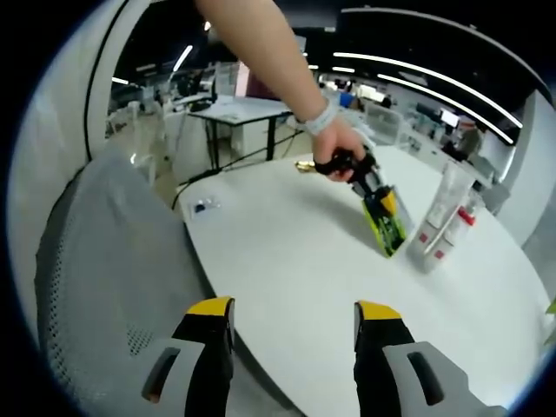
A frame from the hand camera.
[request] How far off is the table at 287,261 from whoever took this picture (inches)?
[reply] 11 inches
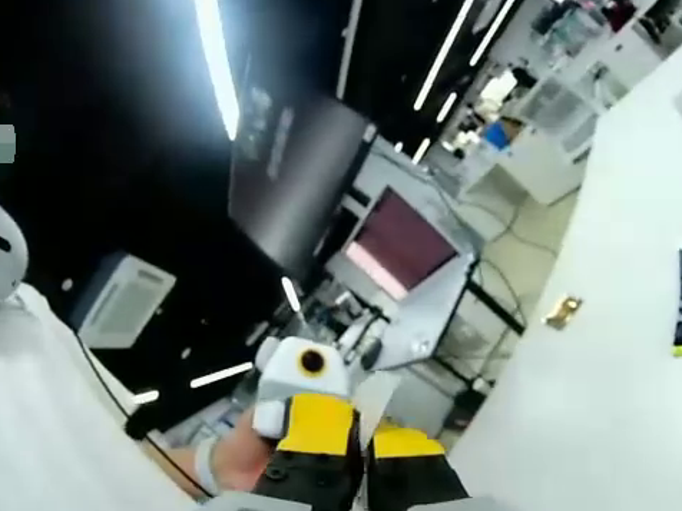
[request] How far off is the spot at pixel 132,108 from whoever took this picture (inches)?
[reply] 60 inches
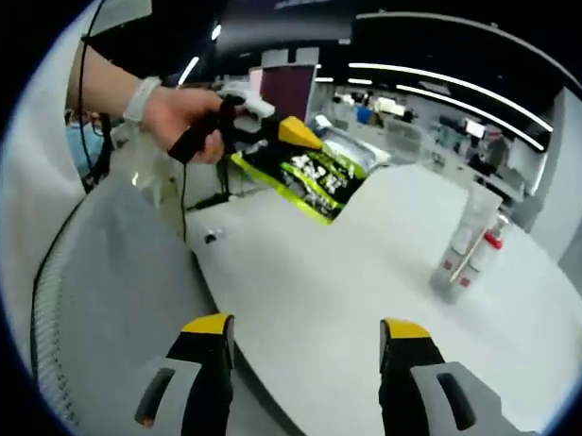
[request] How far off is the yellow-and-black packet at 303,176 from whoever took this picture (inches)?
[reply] 7 inches
